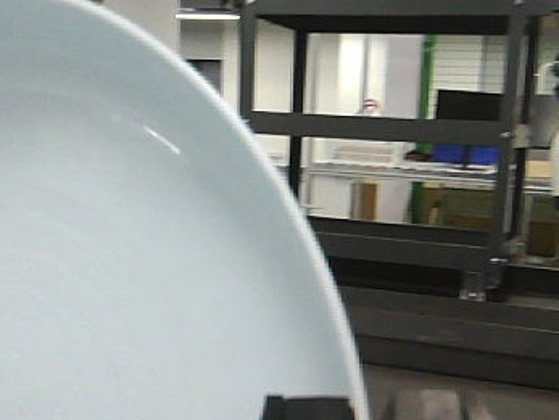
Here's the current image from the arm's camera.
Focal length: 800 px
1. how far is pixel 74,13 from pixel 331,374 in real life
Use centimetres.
7.9 centimetres.
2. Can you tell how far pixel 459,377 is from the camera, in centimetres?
106.0 centimetres.
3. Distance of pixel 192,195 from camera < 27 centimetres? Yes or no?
Yes.
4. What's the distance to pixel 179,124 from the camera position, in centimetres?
14.6 centimetres.
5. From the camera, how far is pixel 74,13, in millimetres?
150 millimetres.
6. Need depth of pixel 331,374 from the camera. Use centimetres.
13.3 centimetres.
